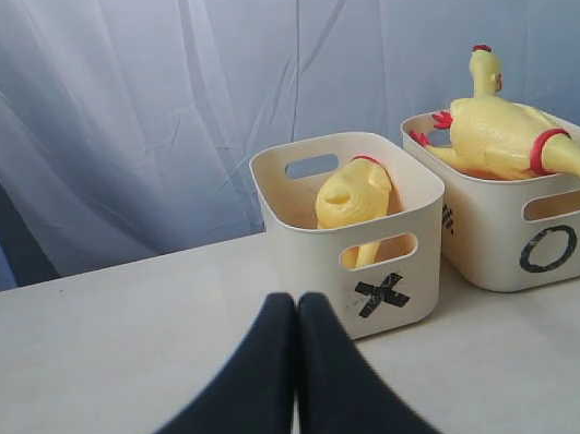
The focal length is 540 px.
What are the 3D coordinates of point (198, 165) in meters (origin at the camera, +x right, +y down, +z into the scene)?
(-0.154, -0.087, 0.901)

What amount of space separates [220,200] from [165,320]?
0.333 metres

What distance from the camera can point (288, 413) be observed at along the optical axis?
0.264ft

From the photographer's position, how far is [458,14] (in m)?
0.841

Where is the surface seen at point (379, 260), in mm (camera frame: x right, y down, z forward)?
(102, 49, 616)

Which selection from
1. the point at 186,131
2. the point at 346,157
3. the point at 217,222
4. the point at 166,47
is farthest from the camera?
the point at 217,222

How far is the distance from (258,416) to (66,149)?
0.920 meters

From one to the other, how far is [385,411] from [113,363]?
56.8cm

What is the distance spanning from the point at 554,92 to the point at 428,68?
0.775 ft

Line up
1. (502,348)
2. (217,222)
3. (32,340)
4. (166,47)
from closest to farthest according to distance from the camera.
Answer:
(502,348) < (32,340) < (166,47) < (217,222)

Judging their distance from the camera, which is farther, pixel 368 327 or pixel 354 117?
pixel 354 117

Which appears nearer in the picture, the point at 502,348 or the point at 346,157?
the point at 502,348

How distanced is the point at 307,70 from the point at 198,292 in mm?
394

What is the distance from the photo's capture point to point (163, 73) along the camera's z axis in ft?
2.683

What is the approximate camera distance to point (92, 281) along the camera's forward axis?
2.425 feet

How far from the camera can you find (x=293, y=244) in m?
0.516

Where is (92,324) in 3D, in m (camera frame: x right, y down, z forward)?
(-0.236, 0.128, 0.655)

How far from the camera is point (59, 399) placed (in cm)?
55.2

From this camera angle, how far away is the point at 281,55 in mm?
828

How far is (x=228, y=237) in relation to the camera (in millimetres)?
980

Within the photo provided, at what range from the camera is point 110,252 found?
106.1 centimetres

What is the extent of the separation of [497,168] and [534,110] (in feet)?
0.240
